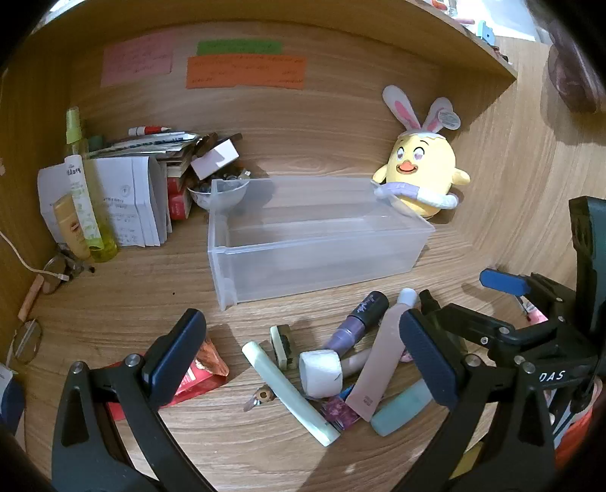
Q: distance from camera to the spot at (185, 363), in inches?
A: 3.1 in.
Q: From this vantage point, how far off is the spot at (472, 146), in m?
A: 0.346 m.
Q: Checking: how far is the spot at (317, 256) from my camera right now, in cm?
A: 22.2 cm.
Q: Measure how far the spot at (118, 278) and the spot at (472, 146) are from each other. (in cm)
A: 64.0 cm.
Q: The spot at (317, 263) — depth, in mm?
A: 229 mm.
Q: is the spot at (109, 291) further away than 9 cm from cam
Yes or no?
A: Yes.
